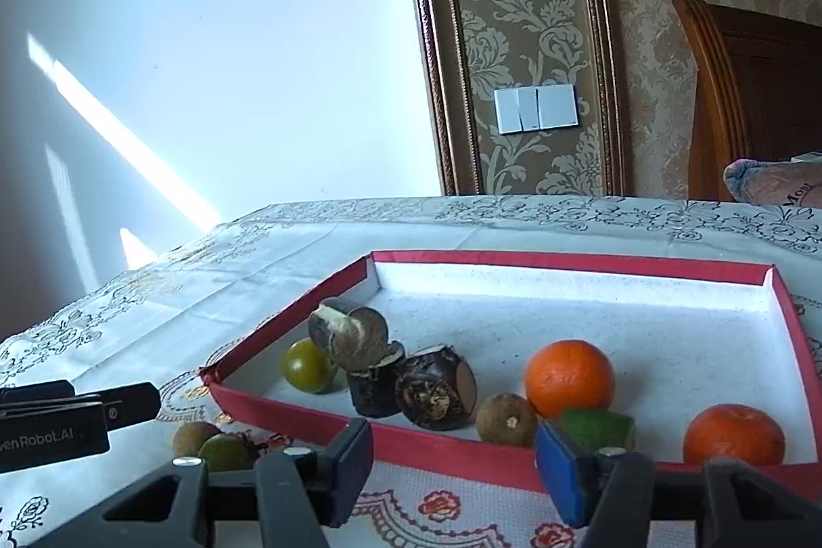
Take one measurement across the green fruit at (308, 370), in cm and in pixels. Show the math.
Actual size ~ 3.4 cm
Edges: (288, 349), (327, 389)
Size in the image = sqrt((327 - 288)**2 + (389 - 349)**2) = 56 px
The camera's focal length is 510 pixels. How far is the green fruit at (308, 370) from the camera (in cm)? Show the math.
Distance from the camera = focal length * actual size / size in the image = 510 * 3.4 / 56 = 31.0 cm
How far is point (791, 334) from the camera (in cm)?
23.5
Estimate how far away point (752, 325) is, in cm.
29.0
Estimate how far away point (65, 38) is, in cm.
70.8
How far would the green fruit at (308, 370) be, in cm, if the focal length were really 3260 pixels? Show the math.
Distance from the camera = focal length * actual size / size in the image = 3260 * 3.4 / 56 = 197.9 cm
